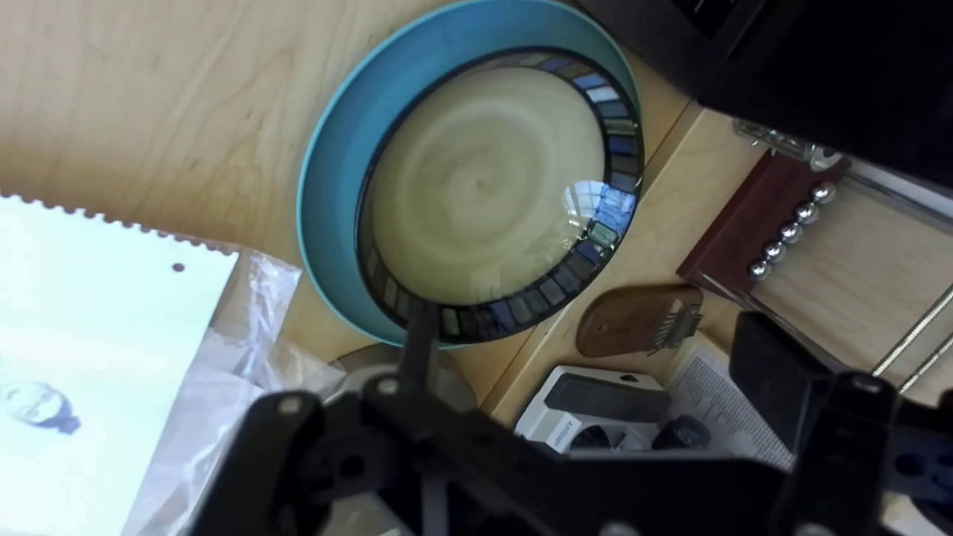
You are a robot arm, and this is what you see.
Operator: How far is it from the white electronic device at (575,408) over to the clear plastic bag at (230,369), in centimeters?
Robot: Around 33 centimetres, point to point.
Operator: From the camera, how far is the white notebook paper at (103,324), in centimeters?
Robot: The white notebook paper at (103,324) sits about 29 centimetres away.
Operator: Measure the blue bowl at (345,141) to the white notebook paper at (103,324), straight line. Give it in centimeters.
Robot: It comes to 16 centimetres.
